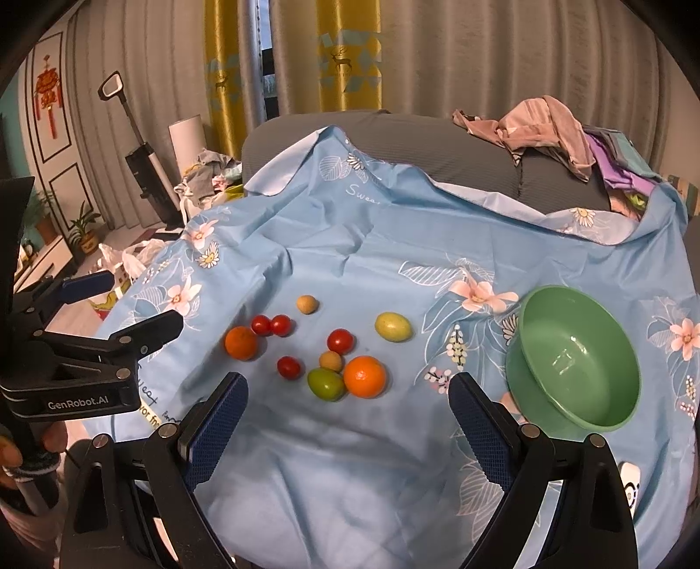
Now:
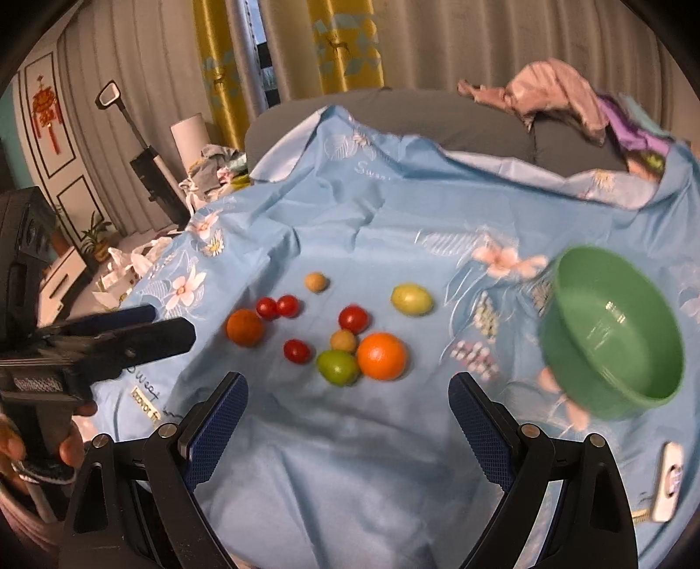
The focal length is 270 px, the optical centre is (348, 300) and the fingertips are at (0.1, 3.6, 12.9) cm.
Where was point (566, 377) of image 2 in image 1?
[524, 402]
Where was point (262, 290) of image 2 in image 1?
[256, 308]
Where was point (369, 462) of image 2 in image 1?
[354, 467]
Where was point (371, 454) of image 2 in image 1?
[355, 460]
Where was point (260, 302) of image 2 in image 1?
[255, 319]
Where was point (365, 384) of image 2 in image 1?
[349, 400]
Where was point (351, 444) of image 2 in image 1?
[338, 451]
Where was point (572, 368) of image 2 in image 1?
[529, 395]
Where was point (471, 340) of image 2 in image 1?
[442, 367]
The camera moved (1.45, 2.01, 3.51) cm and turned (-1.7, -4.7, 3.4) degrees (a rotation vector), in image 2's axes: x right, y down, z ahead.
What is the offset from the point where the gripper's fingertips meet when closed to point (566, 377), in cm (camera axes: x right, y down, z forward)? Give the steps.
In image 1: (524, 402)
Lens distortion: too large to triangulate
Estimated depth ~ 17.8 cm
Right of the camera ~ 19.7 cm
Down from the camera ~ 7.0 cm
Offset = (right, down, depth) - fingertips = (19.7, 7.0, 17.8) - (0.1, 3.6, 12.9) = (19.6, 3.4, 4.9) cm
Would the fingertips close on that exact spot? no
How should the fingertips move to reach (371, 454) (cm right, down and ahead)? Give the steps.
In image 1: (355, 460)
Lens distortion: large, but it mostly cancels out here
Without the rotation = (355, 460) rotated by (1.7, 4.7, -3.4) degrees = (386, 449)
Parallax in x = 386 - 371 = 15 px
Pixels from centre = 386 - 348 = 38 px
Depth = (focal length * move right - pixels from centre * move ahead) / parallax = (270 * 1.45 - 38 * 3.51) / 15 = (391.5 - 133.38) / 15 = 258.12 / 15 = 17.2 cm
Right of the camera ~ 1.6 cm
Down from the camera ~ 11.1 cm
Offset = (right, down, depth) - fingertips = (1.6, 11.1, 17.2) - (0.1, 3.6, 12.9) = (1.5, 7.5, 4.3) cm
Would the fingertips close on that exact spot? no
